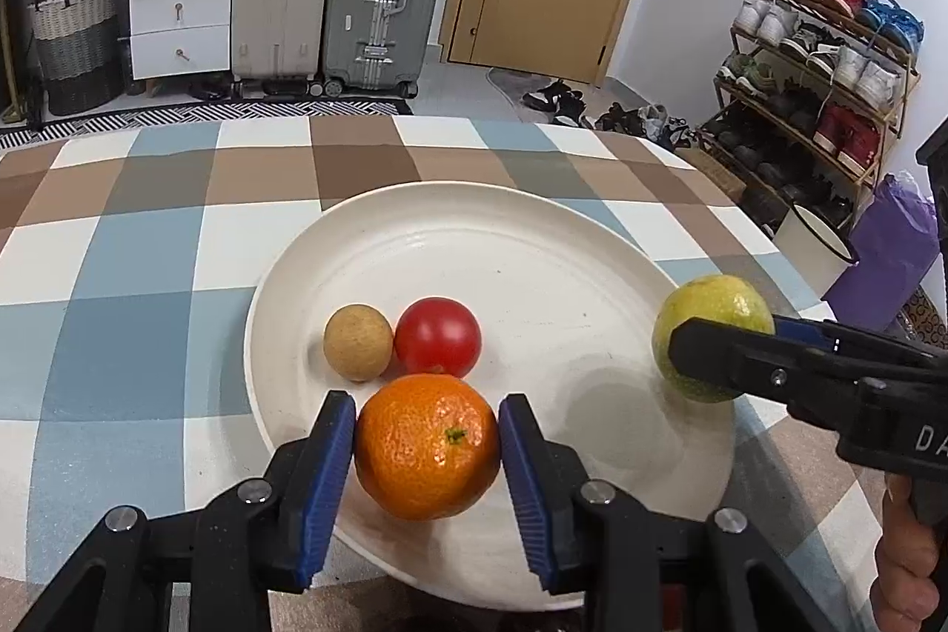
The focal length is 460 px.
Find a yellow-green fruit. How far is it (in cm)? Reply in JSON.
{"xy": [724, 298], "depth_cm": 14.9}
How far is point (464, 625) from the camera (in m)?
0.140
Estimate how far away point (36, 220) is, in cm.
23.7
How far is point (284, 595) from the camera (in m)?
0.137
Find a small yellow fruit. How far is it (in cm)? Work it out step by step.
Location: (357, 338)
Edge pixels: (358, 304), (358, 382)
Size in pixels = 382 − 304 = 78 px
Actual size ≈ 3.5 cm
Depth = focal length × actual size ÷ size in pixels = 460 × 3.5 ÷ 78 = 20.6 cm
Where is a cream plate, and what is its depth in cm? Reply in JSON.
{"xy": [563, 298], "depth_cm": 26.9}
